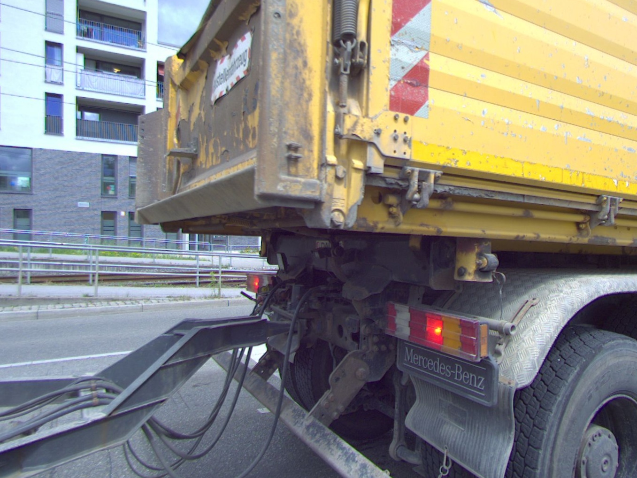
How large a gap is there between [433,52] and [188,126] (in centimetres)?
207

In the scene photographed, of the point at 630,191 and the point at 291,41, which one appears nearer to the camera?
the point at 291,41

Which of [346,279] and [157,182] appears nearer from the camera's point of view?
[346,279]

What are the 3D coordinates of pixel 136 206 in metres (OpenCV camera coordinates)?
(-1.28, -0.22, 3.33)

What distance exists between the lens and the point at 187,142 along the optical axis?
2.93 m

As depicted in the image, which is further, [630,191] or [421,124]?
[630,191]

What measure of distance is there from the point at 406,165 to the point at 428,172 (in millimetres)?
75

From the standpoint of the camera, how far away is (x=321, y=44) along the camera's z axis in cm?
113

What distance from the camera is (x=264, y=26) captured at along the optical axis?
1030 millimetres

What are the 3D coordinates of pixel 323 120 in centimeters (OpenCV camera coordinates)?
(1, -30, 119)

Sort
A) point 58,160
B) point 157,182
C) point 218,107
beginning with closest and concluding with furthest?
point 218,107, point 157,182, point 58,160

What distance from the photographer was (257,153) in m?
1.18

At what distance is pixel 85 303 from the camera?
866cm

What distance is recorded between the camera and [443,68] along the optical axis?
118cm

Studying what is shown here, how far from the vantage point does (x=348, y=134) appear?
4.82 feet

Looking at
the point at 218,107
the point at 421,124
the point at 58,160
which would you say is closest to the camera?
the point at 421,124

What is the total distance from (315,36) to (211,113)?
1.49 meters

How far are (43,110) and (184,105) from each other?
2940cm

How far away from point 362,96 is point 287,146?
289 mm

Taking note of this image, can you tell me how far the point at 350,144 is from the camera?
1463 mm

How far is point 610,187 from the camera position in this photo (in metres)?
1.81

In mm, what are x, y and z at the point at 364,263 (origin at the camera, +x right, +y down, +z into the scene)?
(174, 89, 1744)

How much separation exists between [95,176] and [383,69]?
30.9 meters
